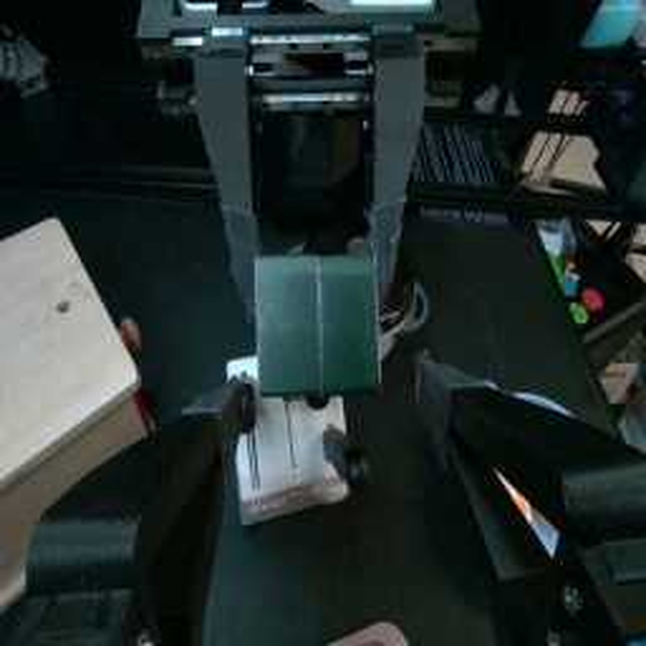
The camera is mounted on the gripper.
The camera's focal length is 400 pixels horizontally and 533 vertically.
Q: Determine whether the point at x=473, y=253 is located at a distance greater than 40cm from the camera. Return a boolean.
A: true
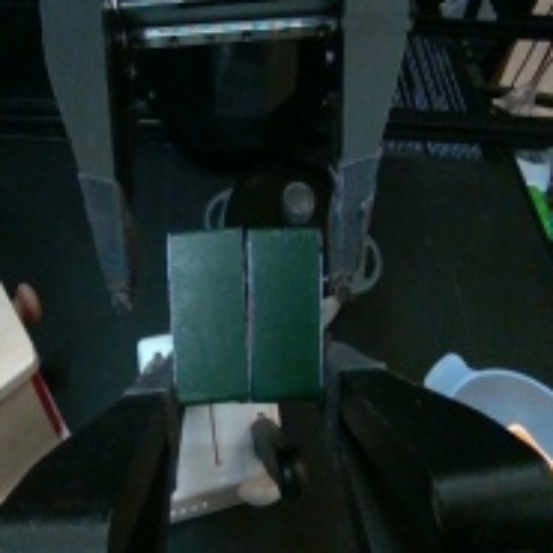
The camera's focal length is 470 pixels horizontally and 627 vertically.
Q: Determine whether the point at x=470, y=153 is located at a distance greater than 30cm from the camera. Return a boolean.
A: true
